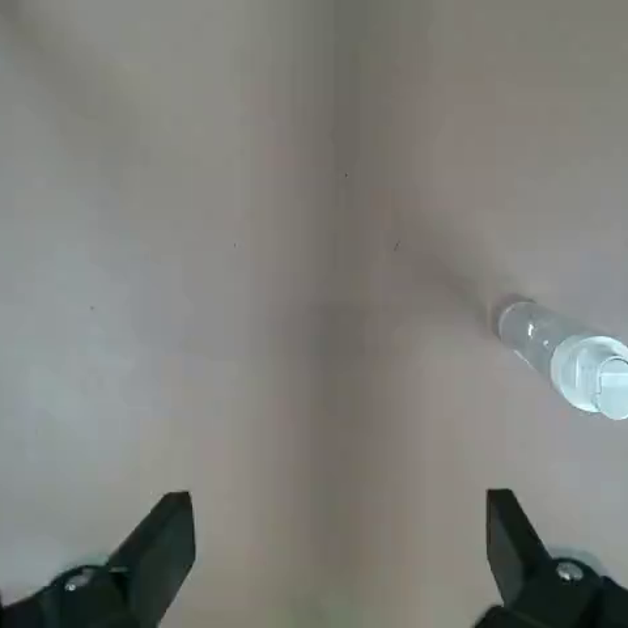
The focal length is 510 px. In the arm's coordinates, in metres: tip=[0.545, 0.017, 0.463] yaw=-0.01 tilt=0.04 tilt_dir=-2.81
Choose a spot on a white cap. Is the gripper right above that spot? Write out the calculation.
White cap: pixel (593, 366)
Going straight down, the gripper lands at: (382, 312)
Error right in the picture ≈ 0.159 m
Error up in the picture ≈ -0.011 m
Picture right, in the arm's axes = (cos(yaw), sin(yaw)) = (cos(-0.01), sin(-0.01)) = (1.000, -0.010)
Picture up, in the arm's axes = (-sin(yaw), cos(yaw)) = (0.010, 1.000)
Move = error right · picture right + error up · picture up = 0.159 · (1.000, -0.010) + (-0.011) · (0.010, 1.000) = (0.159, -0.013) m
Goal = tip + move = (0.545, 0.017) + (0.159, -0.013) = (0.704, 0.004) m
Distance to move = √(0.159² + (-0.013)²) = 0.160 m
Lined up (within 0.02 m)? 0.160 ≥ 0.02, so no
